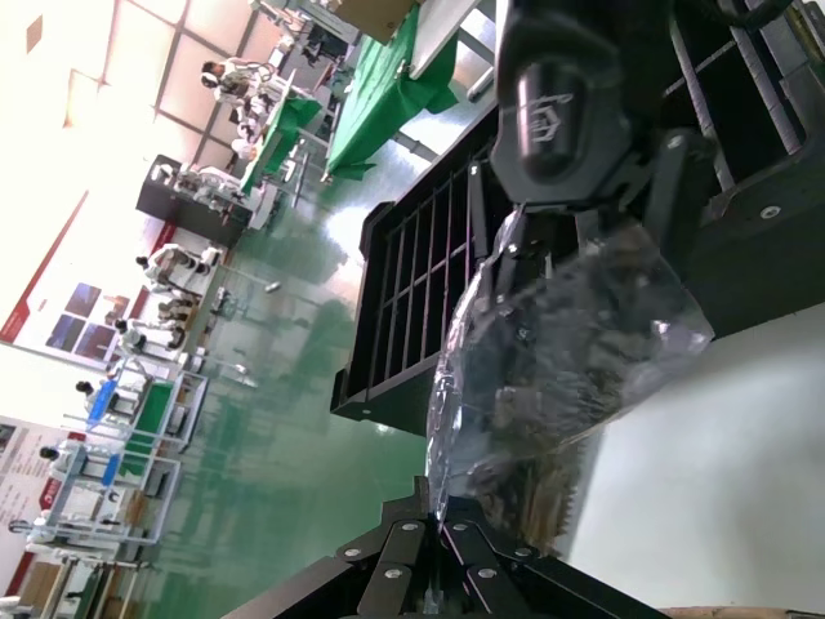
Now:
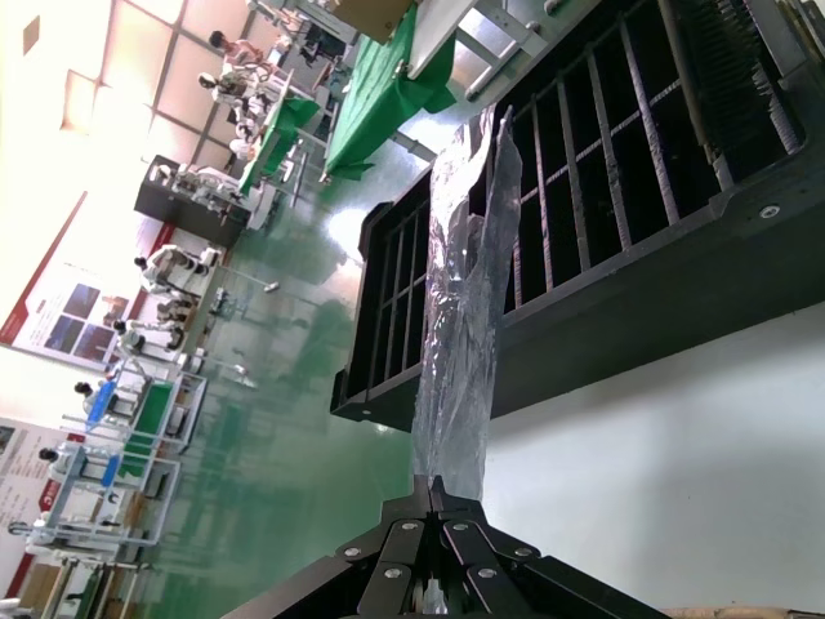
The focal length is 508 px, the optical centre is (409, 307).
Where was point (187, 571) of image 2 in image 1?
[187, 571]
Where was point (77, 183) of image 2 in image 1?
[79, 182]
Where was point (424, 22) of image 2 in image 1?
[426, 23]
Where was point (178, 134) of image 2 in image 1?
[180, 134]
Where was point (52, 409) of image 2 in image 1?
[53, 408]
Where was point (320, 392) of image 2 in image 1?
[320, 392]
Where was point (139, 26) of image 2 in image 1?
[142, 25]
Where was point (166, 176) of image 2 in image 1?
[168, 175]
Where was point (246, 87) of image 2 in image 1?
[248, 86]
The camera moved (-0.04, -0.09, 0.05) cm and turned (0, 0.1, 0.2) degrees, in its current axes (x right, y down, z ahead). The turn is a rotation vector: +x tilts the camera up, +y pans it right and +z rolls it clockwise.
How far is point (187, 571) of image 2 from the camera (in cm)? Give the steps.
In image 1: (187, 571)
Lens distortion: small
Corrected for the turn = (187, 571) rotated by (0, -0.1, -0.2) degrees = (187, 572)
Disparity in y = 572 - 571 = 1 px, too small to triangulate
Depth by eye: about 435.6 cm
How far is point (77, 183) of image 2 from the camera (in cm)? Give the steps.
In image 1: (79, 182)
Lens distortion: small
Corrected for the turn = (79, 182) rotated by (0, -0.1, -0.2) degrees = (77, 183)
Disparity in x = 77 - 77 = 0 px, too small to triangulate
Depth by eye: about 739.6 cm
